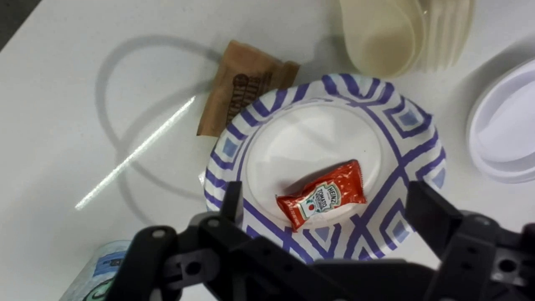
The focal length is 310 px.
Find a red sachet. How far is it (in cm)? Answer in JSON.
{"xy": [322, 198], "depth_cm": 24.4}
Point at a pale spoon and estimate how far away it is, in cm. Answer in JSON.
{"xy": [387, 39], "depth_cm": 17.7}
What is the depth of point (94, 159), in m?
0.217
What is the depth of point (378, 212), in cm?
25.0
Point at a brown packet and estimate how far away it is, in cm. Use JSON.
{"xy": [240, 91], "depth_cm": 18.8}
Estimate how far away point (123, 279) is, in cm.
8.6
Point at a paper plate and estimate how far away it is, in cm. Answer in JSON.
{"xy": [318, 129], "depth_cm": 21.8}
